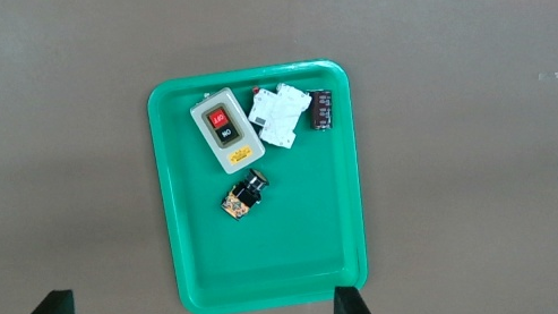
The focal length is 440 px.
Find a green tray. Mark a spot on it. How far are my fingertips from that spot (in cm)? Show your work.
Where the fingertips would meet: pixel (206, 296), depth ≈ 16.4 cm
Green tray: pixel (297, 247), depth ≈ 62.6 cm
Forward = object depth − fingertip depth = 62.6 − 16.4 = 46.2 cm
Right of the fingertips ≈ 10.0 cm
Down from the fingertips ≈ 10.5 cm
Distance = √(forward² + right² + down²) = √(46.2² + 10.0² + 10.5²) = 48.4 cm
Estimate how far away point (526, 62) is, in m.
0.596
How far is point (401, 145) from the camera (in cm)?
61.0
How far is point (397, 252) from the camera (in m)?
0.633
